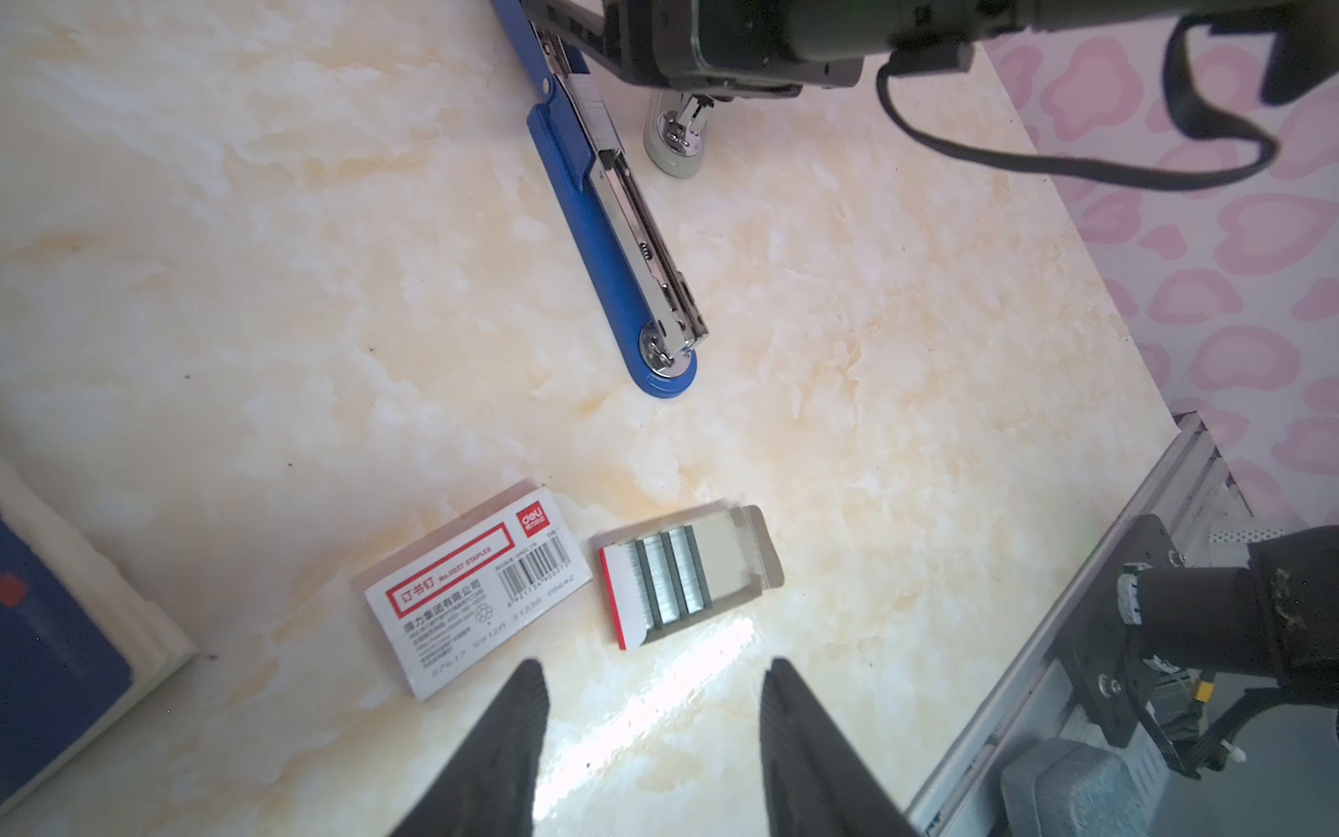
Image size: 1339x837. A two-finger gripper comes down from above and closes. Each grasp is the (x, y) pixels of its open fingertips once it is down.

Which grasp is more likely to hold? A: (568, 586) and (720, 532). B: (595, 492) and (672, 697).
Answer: B

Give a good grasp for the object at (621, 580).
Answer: [[584, 500], [686, 690]]

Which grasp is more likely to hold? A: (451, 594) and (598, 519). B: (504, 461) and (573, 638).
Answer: B

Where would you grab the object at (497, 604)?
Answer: [[446, 506], [526, 661]]

